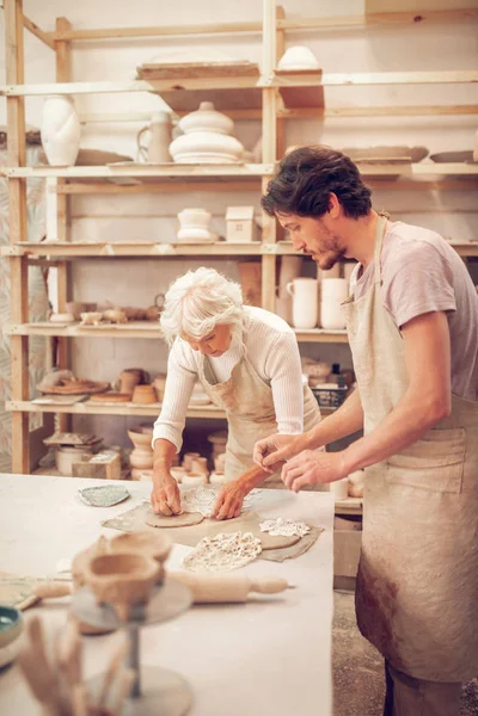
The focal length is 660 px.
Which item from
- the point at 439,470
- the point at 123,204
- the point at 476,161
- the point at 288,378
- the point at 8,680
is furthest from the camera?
the point at 123,204

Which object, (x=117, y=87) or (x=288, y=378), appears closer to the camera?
(x=288, y=378)

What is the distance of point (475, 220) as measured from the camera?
13.0 feet

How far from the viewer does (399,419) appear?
1566 millimetres

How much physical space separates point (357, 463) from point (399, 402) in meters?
0.19

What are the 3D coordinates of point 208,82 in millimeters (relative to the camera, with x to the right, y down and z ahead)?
(-163, -1470, 3547)

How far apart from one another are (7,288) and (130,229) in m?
0.93

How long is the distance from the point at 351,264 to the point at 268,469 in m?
1.79

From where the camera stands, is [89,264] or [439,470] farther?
[89,264]

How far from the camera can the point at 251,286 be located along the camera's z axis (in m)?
3.77

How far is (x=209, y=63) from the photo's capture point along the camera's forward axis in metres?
3.38

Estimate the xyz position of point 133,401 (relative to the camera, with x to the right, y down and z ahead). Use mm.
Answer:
(-603, 249, 3791)

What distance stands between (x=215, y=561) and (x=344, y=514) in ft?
7.05

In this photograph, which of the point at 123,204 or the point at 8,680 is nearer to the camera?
the point at 8,680

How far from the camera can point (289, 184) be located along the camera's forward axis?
1755 mm

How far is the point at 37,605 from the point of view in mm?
1360

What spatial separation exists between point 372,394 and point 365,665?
150 centimetres

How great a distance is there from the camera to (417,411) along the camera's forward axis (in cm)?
155

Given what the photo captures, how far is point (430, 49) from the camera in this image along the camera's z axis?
392 centimetres

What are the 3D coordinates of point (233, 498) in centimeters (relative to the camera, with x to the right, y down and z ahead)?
(-2, 41, 196)

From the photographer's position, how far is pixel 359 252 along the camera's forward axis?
177 centimetres

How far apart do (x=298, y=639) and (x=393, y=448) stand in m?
0.54

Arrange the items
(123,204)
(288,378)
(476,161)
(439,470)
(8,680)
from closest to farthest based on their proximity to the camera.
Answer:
(8,680), (439,470), (288,378), (476,161), (123,204)
